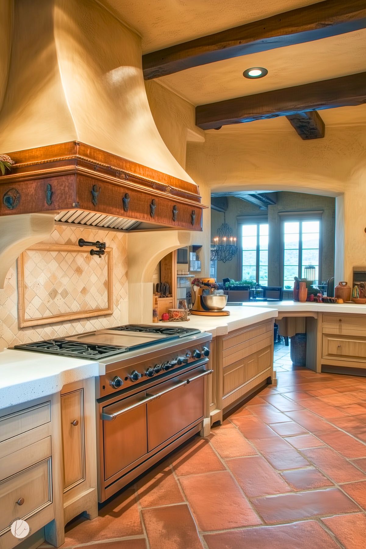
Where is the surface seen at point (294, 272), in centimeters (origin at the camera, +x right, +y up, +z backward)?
(332, 6, -1194)

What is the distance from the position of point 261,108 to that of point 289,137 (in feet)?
4.19

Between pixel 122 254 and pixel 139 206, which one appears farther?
pixel 122 254

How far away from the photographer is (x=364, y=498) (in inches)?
96.7

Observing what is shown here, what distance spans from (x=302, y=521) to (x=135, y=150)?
2437mm

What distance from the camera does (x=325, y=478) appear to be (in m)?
2.70

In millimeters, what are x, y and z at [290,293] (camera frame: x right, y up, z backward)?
(3118, -539, -11578)

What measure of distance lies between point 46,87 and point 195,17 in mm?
1411

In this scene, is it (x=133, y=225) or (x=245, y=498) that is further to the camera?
(x=133, y=225)

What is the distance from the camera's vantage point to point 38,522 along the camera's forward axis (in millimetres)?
1880

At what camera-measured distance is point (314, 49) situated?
3523 millimetres

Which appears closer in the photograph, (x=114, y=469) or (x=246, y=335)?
(x=114, y=469)

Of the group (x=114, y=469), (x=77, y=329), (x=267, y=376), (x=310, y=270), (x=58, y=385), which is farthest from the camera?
(x=310, y=270)

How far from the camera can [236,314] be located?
4266 millimetres

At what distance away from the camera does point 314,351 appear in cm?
550

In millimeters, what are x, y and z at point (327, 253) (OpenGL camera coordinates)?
(4132, 603, -11453)

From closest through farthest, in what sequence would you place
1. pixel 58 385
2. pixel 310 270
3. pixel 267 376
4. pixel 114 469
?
pixel 58 385 < pixel 114 469 < pixel 267 376 < pixel 310 270

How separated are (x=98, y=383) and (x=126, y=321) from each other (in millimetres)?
1433

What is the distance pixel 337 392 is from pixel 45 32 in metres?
4.40

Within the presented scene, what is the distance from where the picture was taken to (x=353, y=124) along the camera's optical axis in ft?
17.9

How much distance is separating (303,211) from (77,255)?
9889 mm

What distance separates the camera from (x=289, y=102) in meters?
4.29

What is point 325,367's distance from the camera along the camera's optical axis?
18.1ft
